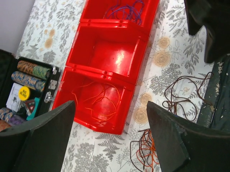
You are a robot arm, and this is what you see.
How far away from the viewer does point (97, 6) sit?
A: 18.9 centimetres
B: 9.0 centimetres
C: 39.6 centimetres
C: 39.6 centimetres
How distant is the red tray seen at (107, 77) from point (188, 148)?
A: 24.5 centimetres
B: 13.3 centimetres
A: 24.5 centimetres
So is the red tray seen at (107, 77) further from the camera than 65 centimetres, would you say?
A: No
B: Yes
A: No
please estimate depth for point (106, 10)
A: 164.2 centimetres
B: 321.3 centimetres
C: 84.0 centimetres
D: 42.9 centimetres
D: 42.9 centimetres
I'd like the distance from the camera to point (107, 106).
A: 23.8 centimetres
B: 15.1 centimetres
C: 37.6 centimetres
C: 37.6 centimetres
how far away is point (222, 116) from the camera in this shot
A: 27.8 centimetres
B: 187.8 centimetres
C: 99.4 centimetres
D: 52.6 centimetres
A: 27.8 centimetres
